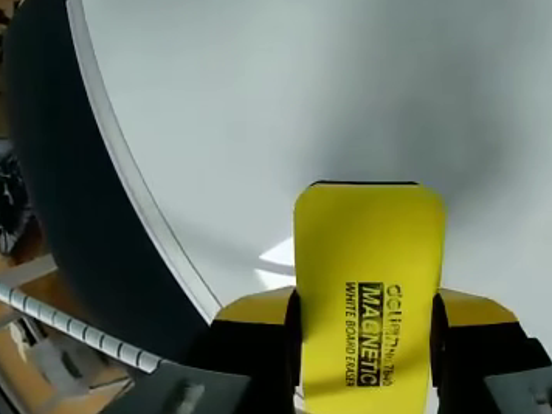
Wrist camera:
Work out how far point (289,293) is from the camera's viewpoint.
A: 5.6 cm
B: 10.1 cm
B: 10.1 cm
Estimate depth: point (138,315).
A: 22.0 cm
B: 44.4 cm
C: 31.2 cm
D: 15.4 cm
A: 22.0 cm
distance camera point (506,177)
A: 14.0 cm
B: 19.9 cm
A: 14.0 cm
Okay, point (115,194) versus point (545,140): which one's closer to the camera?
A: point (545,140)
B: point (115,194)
A: point (545,140)
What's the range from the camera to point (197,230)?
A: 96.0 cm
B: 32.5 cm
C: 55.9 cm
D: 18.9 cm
D: 18.9 cm
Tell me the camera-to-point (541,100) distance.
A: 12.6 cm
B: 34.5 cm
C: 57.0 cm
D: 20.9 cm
A: 12.6 cm
